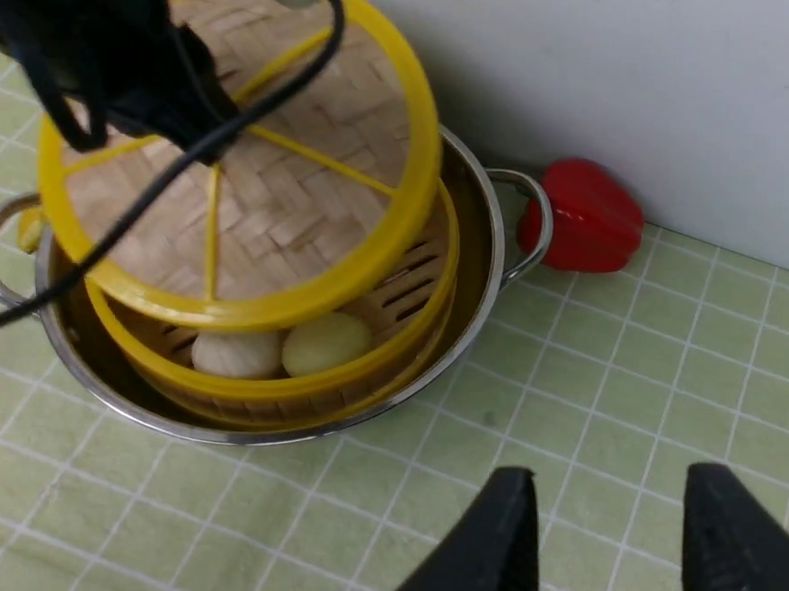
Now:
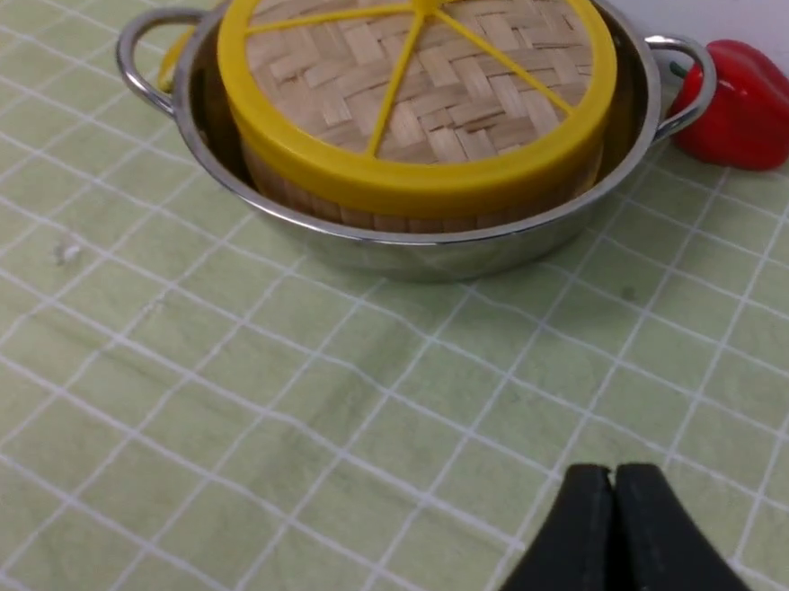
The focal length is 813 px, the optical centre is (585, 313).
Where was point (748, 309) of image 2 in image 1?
[595, 421]
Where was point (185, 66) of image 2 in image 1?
[44, 263]
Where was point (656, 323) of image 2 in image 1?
[515, 447]
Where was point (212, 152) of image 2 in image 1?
[82, 352]
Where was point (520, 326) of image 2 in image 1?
[392, 467]
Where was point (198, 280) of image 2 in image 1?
[88, 457]
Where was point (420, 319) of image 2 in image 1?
[299, 474]
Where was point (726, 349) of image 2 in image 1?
[576, 466]
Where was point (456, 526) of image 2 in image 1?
out of view
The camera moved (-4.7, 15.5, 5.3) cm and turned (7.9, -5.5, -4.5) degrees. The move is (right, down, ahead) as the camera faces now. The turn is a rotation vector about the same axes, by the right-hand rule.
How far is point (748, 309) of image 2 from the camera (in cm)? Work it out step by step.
In image 1: (595, 421)
Lens distortion: small
Corrected for the turn = (595, 421) rotated by (-7.9, 5.5, 4.5) degrees = (662, 542)
Shift in y = 542 - 309 = 233 px
Pixels from centre = 542 - 313 = 229 px
Depth = (focal length * move down - pixels from centre * move ahead) / shift = (813 * 15.5 - 229 * 5.3) / 233 = (12601.5 - 1213.7) / 233 = 11387.8 / 233 = 48.9 cm
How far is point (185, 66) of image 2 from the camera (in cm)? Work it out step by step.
In image 1: (44, 263)
Lens distortion: small
Corrected for the turn = (44, 263) rotated by (-7.9, 5.5, 4.5) degrees = (152, 338)
Shift in y = 338 - 66 = 272 px
Pixels from centre = 338 - 313 = 25 px
Depth = (focal length * move down - pixels from centre * move ahead) / shift = (813 * 15.5 - 25 * 5.3) / 272 = (12601.5 - 132.5) / 272 = 12469 / 272 = 45.8 cm
